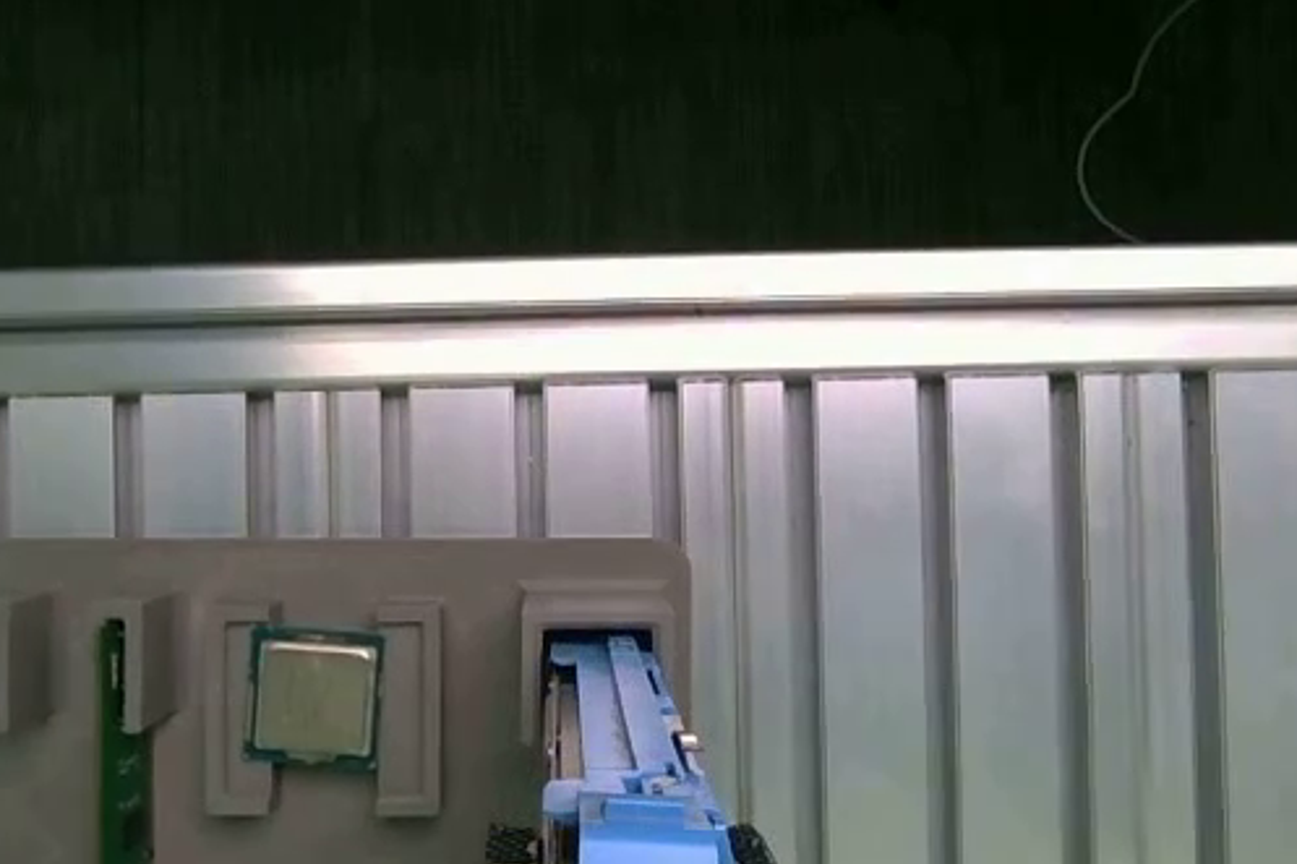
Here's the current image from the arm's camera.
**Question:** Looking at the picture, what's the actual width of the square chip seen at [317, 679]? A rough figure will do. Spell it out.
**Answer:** three centimetres

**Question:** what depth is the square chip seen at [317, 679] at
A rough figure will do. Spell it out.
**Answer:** twenty-eight centimetres

